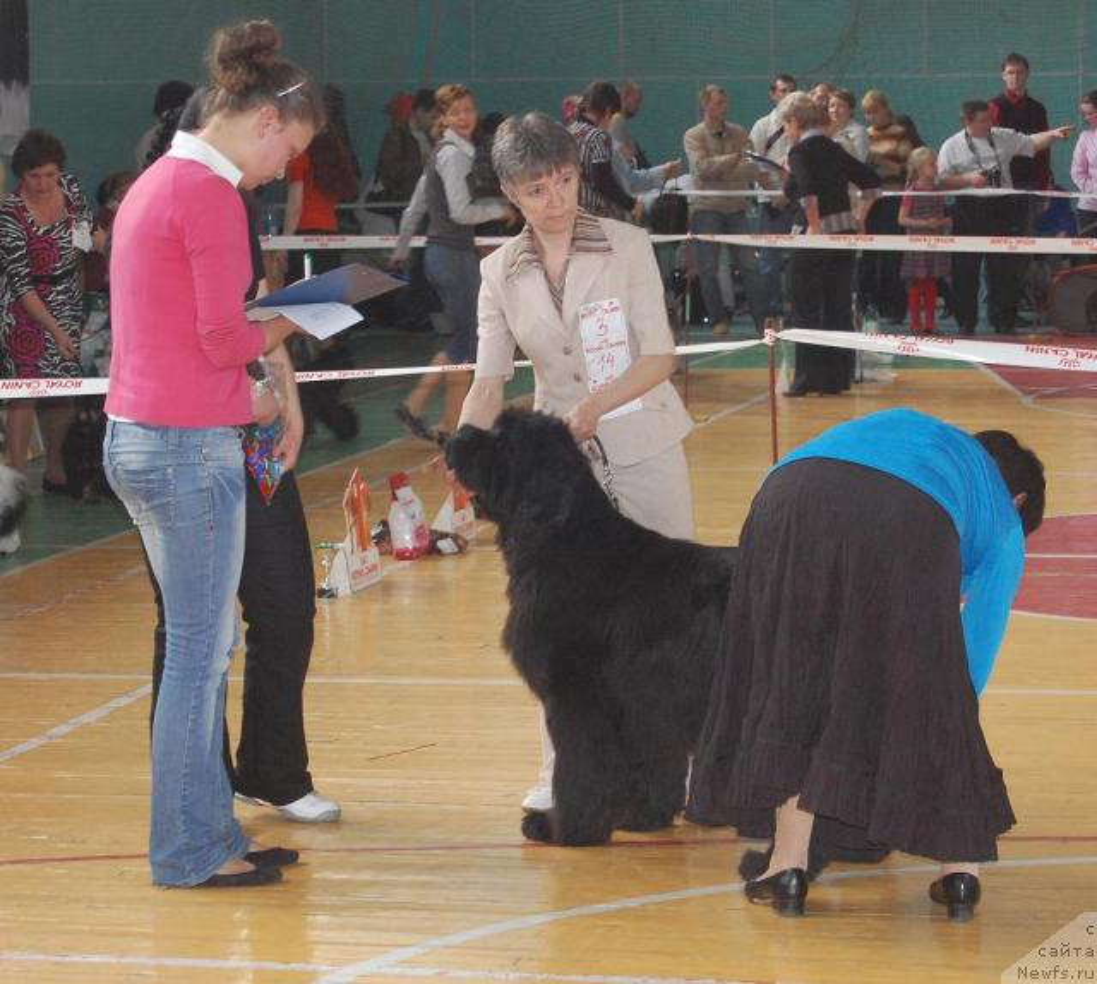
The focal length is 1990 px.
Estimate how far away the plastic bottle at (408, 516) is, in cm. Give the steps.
Edge pixels: (401, 472), (413, 559)
Physical span ≈ 35.3 cm
Span in the image = √((413 - 401)² + (559 - 472)²) = 88 px
Distance = focal length · physical span / span in the image = 1990 · 35.3 / 88 = 798.3 cm
